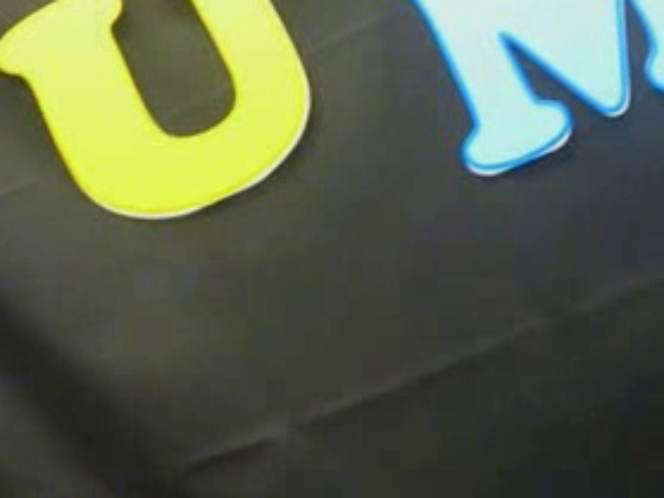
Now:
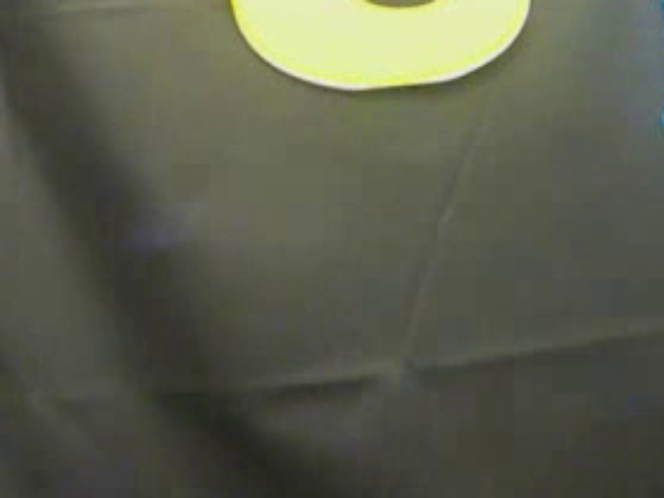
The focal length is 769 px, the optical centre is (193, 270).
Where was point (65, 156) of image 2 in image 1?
out of view
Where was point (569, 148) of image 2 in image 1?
[383, 204]
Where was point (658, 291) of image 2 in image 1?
[502, 314]
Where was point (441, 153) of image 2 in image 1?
[272, 248]
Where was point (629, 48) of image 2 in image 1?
[415, 94]
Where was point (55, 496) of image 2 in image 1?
out of view
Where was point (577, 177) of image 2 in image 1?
[396, 235]
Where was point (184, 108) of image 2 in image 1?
[61, 266]
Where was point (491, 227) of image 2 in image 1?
[332, 299]
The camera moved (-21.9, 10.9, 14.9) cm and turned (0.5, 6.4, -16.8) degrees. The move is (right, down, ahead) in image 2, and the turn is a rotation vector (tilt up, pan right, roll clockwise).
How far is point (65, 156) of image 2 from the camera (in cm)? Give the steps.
Same point in image 1: out of view, so can't triangulate
Depth by eye ≈ 65.8 cm
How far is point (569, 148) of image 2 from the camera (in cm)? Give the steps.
Same point in image 1: (383, 204)
Lens distortion: too large to triangulate
Depth by eye ≈ 61.8 cm
